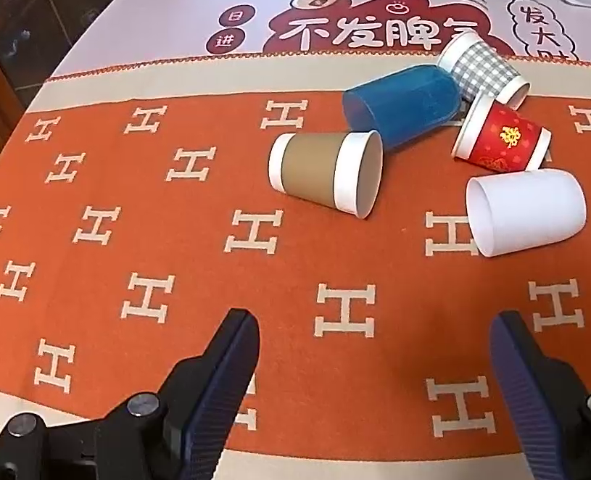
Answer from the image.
1. Quick one: depth of the point at (339, 10)? Reply in plain English.
60.4 cm from the camera.
2. How far away from the viewer does the point at (352, 141) sit? Reply in plain English.
About 36.3 cm from the camera.
3. How far is the point at (25, 92) from me, looking through this camera? Reply in plain English.
Its depth is about 120.6 cm.
4. At what distance from the camera does the point at (236, 367) appear? Reply in plain English.
Maybe 10.9 cm.
5. Depth to the point at (283, 121), please. Reply in plain English.
Depth: 48.8 cm.
